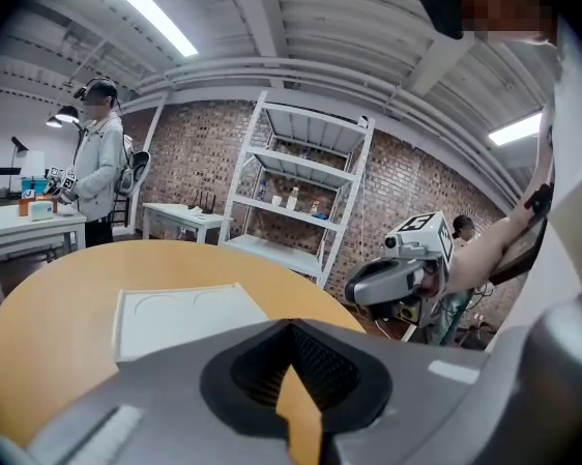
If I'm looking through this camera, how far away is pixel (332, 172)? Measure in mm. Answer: 1140 millimeters.
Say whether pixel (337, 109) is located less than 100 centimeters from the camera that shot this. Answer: No.
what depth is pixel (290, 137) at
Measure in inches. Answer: 66.2 inches.
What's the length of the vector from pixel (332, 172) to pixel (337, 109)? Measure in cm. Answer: 128.3 centimeters.
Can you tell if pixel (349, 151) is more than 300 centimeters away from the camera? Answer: No.
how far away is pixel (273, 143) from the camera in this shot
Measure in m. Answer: 1.782 meters.
